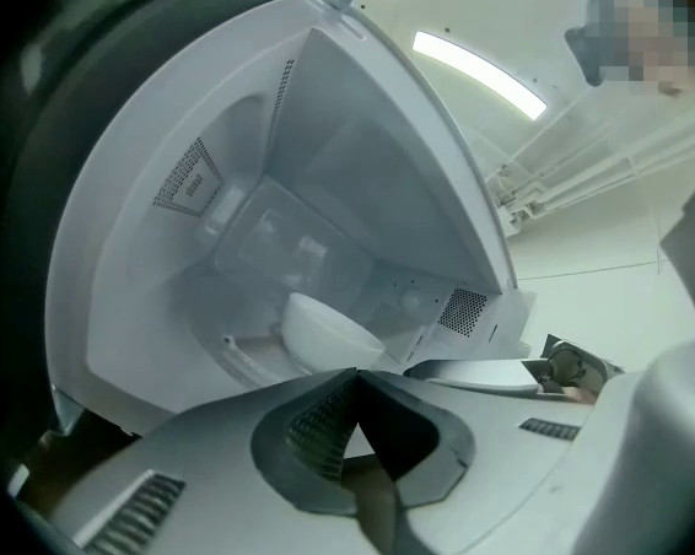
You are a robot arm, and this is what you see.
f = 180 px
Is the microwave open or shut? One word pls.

Open

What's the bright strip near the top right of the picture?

It's a ceiling light that's switched on.

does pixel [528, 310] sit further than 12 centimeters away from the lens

yes

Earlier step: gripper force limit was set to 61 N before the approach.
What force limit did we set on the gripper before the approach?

The gripper force limit was set to 61 N.

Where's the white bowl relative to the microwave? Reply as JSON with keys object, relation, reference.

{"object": "white bowl", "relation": "in", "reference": "microwave"}

